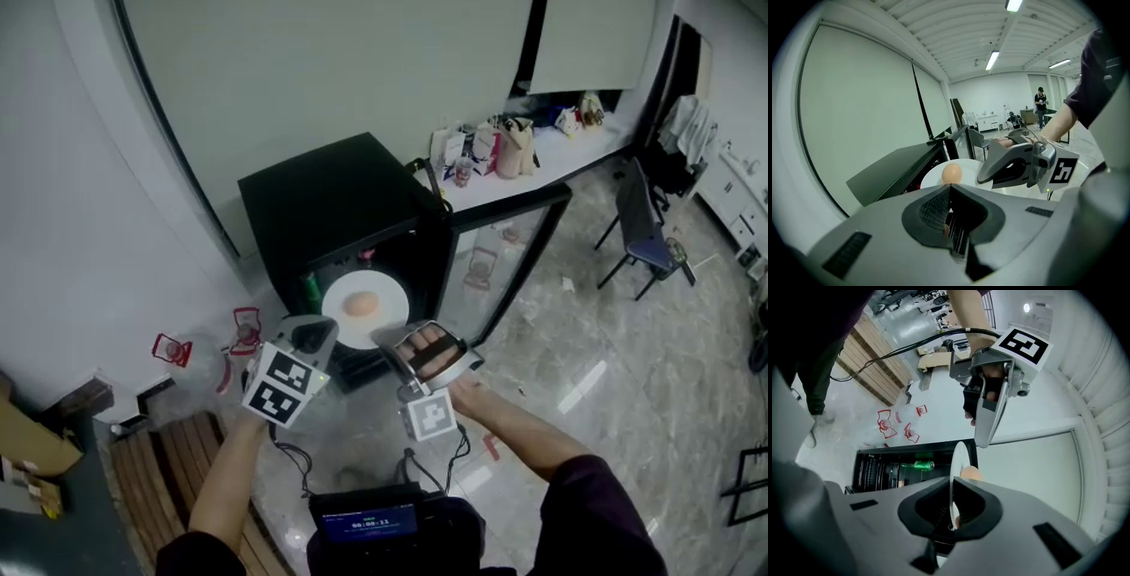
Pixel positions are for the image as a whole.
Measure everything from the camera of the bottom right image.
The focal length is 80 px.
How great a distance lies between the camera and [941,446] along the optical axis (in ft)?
1.061

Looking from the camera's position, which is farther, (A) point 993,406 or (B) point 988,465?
(B) point 988,465

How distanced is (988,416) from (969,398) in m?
0.081

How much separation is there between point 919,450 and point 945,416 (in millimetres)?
694

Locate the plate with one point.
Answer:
[957, 464]

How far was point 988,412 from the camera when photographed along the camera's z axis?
11.1 cm

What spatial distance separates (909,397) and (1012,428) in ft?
5.035

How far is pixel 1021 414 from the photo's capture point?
0.740 metres

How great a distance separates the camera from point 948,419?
0.954 meters

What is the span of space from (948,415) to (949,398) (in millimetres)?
273

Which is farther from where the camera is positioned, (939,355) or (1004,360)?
(939,355)

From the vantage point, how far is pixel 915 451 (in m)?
0.345

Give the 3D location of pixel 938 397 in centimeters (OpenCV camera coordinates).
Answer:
(-19.3, -50.2, 111.3)

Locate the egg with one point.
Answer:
(971, 472)

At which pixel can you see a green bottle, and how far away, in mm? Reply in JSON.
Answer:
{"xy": [916, 465], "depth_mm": 466}

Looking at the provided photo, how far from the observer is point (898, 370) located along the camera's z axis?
878 mm

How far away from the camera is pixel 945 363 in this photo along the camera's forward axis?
3.762 ft

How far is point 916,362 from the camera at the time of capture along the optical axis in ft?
3.759

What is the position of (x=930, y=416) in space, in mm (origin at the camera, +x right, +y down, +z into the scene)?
(-285, -213, 1022)

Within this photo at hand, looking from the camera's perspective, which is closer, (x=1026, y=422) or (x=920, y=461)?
(x=920, y=461)
